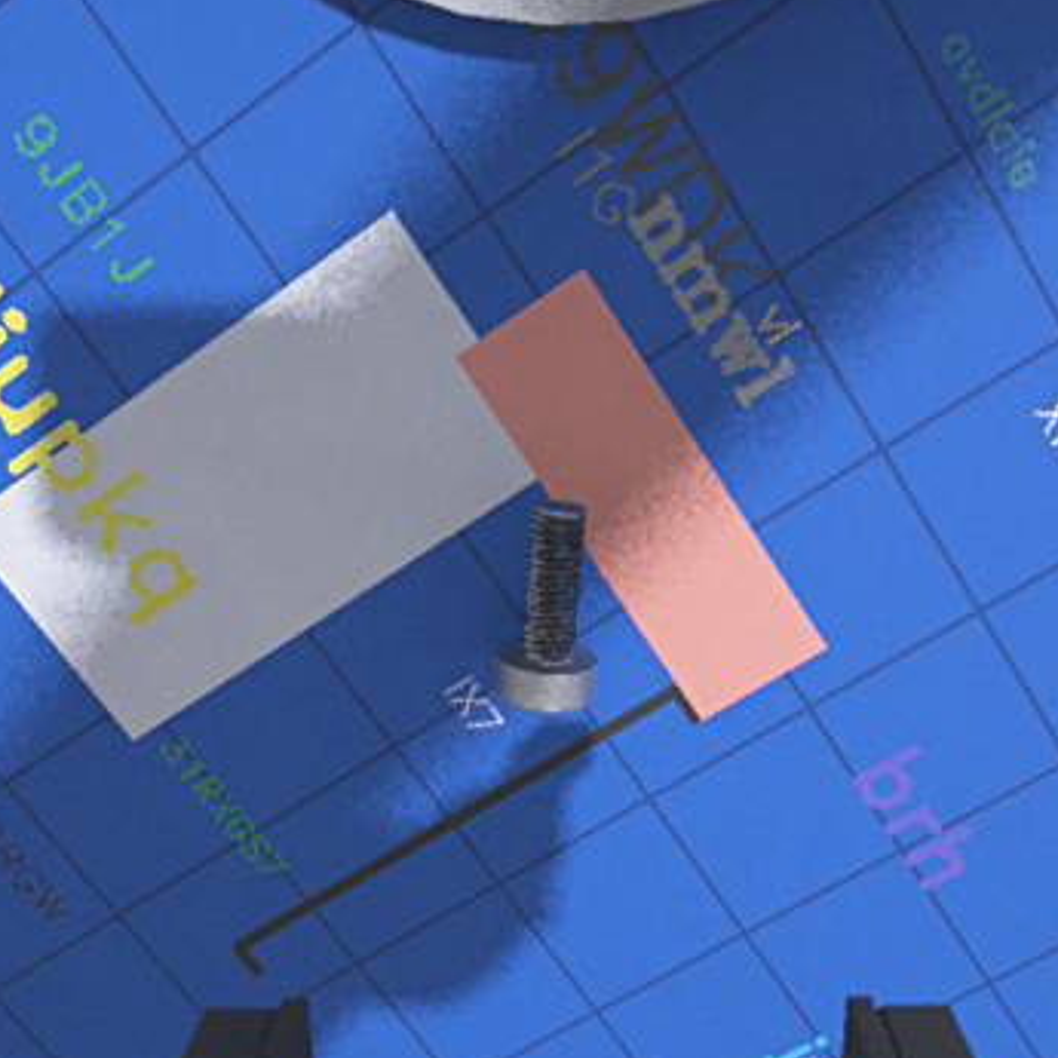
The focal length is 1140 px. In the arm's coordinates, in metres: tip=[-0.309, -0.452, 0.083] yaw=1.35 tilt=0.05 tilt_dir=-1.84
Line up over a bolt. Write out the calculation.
Bolt: pixel (547, 639)
Going straight down, the gripper lands at: (605, 609)
Error right in the image ≈ -0.010 m
Error up in the image ≈ -0.001 m
Image right, in the arm's axes = (cos(yaw), sin(yaw)) = (cos(1.35), sin(1.35)) = (0.219, 0.976)
Image up, in the arm's axes = (-sin(yaw), cos(yaw)) = (-0.976, 0.219)
Move = error right × image right + error up × image up = -0.010 × (0.219, 0.976) + (-0.001) × (-0.976, 0.219) = (-0.001, -0.010) m
Goal = tip + move = (-0.309, -0.452) + (-0.001, -0.010) = (-0.310, -0.462) m
Distance to move = √((-0.001)² + (-0.010)²) = 0.010 m
Lined up already (within 0.02 m)? 0.010 < 0.02, so yes
